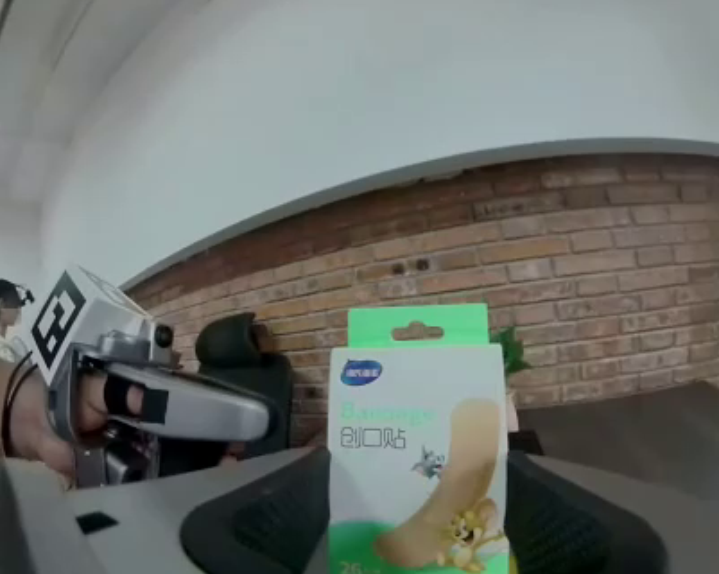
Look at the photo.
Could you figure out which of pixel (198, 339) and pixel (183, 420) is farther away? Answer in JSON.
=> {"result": "pixel (198, 339)"}
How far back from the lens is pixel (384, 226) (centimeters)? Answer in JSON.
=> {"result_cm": 79.2}
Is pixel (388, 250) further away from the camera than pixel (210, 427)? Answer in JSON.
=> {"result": true}
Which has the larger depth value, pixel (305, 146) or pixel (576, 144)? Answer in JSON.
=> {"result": "pixel (305, 146)"}
